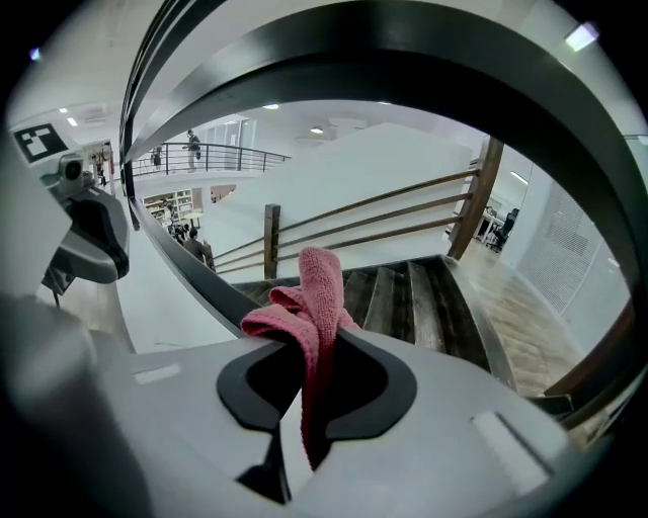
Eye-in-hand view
Seen from the camera, pixel column 434, row 177 lies at a depth of 3.0 ft.
The distance from the camera to pixel column 334, row 186 is 4.3 ft.
The additional distance from the camera to pixel column 227, row 246, beyond pixel column 355, row 238, is 3.5 ft.
From pixel column 400, row 287 to pixel column 354, row 259 it is 1.7 ft.
